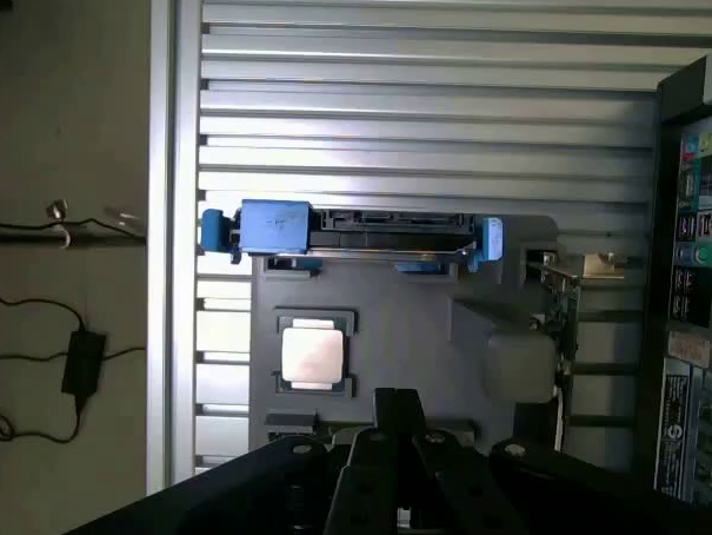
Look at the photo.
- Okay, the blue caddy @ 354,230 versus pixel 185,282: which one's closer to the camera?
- The blue caddy @ 354,230
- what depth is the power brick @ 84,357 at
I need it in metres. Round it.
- 1.19 m
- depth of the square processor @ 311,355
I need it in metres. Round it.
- 0.32 m
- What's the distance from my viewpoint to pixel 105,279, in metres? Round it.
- 1.19 m
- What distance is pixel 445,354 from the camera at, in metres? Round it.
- 0.33 m
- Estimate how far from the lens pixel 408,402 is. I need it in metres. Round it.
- 0.14 m
